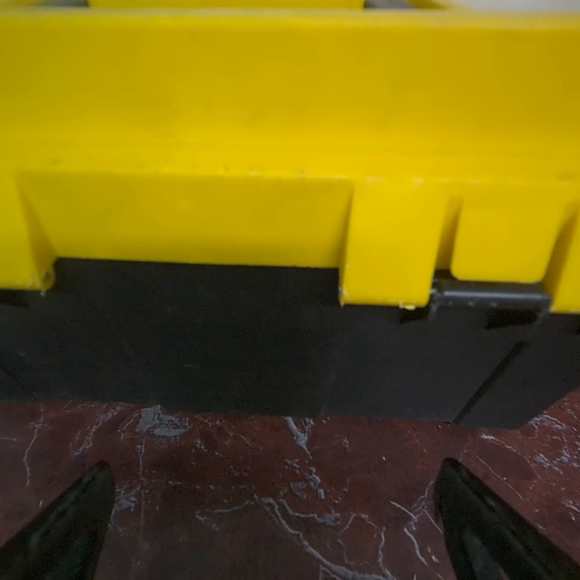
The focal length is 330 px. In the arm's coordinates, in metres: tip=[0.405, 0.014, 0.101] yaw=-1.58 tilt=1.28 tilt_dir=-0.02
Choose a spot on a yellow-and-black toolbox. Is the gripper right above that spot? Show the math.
Yellow-and-black toolbox: pixel (262, 125)
Going straight down, the gripper lands at: (268, 544)
Offset right in the image ≈ -0.004 m
Offset up in the image ≈ 0.042 m
Image right, in the arm's axes = (cos(yaw), sin(yaw)) = (cos(-1.58), sin(-1.58)) = (-0.009, -1.000)
Image up, in the arm's axes = (-sin(yaw), cos(yaw)) = (1.000, -0.009)
Move = offset right × image right + offset up × image up = -0.004 × (-0.009, -1.000) + 0.042 × (1.000, -0.009) = (0.042, 0.004) m
Goal = tip + move = (0.405, 0.014) + (0.042, 0.004) = (0.447, 0.018) m
Length of the move = √(0.042² + 0.004²) = 0.042 m
Lined up (within 0.02 m)? 0.042 ≥ 0.02, so no
